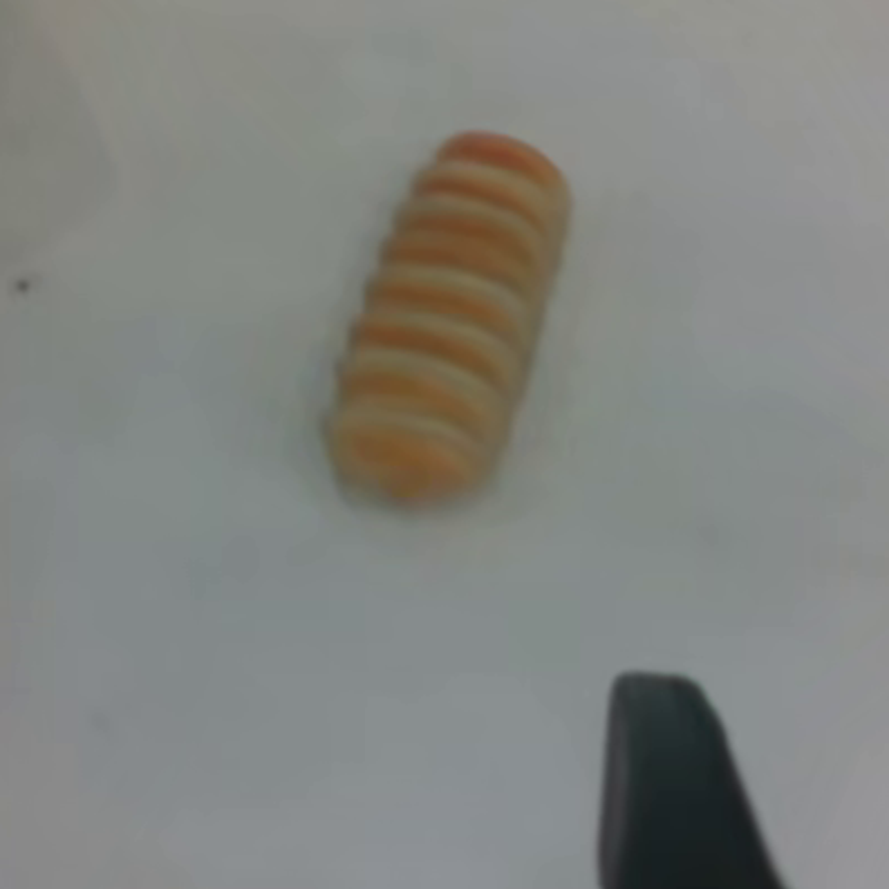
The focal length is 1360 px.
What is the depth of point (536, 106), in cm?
54.8
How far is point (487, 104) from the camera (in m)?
0.550
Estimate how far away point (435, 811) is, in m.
0.433
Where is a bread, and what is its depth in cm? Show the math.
Location: (453, 316)
Opposite edges: (390, 502), (512, 136)
Span in the image = sqrt((512 - 390)**2 + (502 - 136)**2) = 386 px
True span ~ 14.2 cm
Distance = focal length * true span / span in the image = 1360 * 14.2 / 386 = 50.0 cm
